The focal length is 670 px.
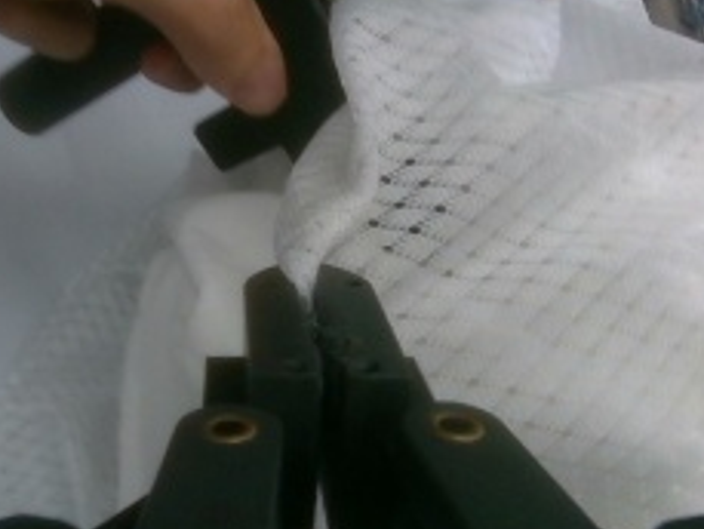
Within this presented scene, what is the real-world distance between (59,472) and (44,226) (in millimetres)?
97

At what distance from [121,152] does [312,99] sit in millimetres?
133

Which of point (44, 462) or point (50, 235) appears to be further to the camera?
point (50, 235)

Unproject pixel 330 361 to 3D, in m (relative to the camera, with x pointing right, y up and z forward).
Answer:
(-0.003, -0.012, 0.085)

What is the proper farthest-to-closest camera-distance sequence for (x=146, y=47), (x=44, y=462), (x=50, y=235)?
(x=50, y=235), (x=44, y=462), (x=146, y=47)

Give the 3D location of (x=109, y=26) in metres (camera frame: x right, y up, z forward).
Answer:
(-0.068, 0.067, 0.180)

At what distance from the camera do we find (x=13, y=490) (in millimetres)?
206

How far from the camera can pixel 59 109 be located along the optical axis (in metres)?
0.196

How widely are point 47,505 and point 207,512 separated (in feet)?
0.609

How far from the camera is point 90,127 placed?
0.915 feet

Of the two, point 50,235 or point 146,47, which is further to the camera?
point 50,235

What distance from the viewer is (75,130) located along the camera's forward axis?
27.5 centimetres

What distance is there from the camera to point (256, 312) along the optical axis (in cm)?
9.5

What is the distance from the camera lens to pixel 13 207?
248mm

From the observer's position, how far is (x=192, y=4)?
0.475 feet

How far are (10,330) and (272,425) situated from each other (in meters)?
0.197

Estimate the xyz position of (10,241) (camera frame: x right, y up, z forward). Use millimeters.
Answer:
(-133, 9, 242)

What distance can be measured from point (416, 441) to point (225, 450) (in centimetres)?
2.0

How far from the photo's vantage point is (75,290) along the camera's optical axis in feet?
0.799

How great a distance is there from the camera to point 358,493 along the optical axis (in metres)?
0.080

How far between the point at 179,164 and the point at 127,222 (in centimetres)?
4.0

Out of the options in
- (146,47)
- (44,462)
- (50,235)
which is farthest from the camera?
(50,235)
